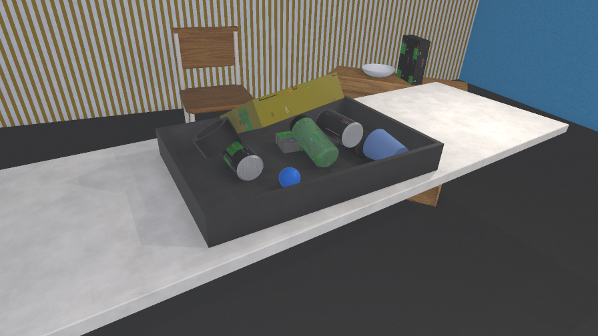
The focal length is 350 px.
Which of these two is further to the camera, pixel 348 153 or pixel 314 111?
pixel 314 111

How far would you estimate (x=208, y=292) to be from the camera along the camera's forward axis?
1511mm

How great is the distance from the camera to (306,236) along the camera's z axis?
69.5 centimetres

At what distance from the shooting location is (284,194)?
671 millimetres

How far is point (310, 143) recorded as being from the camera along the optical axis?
0.872 metres

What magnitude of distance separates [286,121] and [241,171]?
32.6 centimetres

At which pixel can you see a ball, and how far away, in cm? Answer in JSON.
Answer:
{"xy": [289, 177], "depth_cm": 77.4}

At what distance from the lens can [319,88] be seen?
0.692 meters

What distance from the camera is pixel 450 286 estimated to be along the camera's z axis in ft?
5.194

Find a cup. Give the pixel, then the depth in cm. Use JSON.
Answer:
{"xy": [382, 145], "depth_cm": 86.9}

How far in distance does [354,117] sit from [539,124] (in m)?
0.642

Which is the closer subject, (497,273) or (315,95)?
(315,95)

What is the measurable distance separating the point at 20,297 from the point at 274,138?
0.670m

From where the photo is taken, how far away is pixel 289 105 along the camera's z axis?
66.9 cm

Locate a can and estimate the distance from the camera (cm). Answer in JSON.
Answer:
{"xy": [340, 128], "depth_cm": 86.1}

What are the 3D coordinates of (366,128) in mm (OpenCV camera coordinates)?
(207, -123, 1095)

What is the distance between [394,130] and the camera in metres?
0.991

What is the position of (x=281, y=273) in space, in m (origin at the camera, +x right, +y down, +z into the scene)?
(-0.081, 0.481, 1.618)

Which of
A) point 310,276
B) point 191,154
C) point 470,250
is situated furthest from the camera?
point 470,250

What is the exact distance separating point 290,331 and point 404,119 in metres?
0.903
